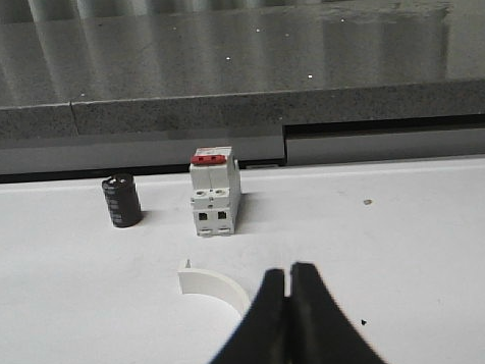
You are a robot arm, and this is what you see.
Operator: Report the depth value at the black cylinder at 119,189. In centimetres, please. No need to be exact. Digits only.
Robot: 48
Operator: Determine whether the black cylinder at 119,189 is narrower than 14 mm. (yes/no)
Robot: No
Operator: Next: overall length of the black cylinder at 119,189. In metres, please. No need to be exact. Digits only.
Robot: 0.05
